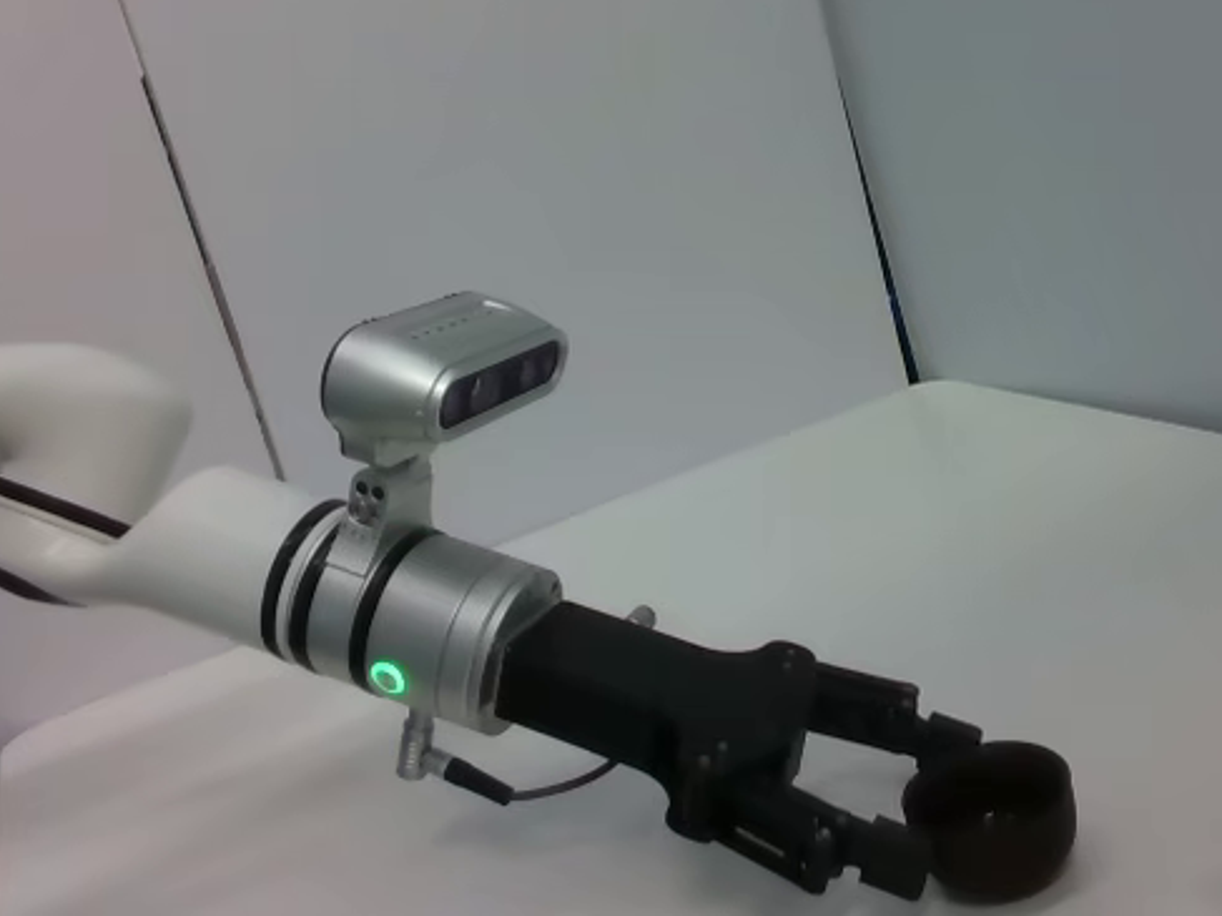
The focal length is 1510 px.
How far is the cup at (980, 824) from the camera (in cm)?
45.4
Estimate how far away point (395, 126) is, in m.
0.869
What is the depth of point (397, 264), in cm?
87.7
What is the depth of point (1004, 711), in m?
0.560
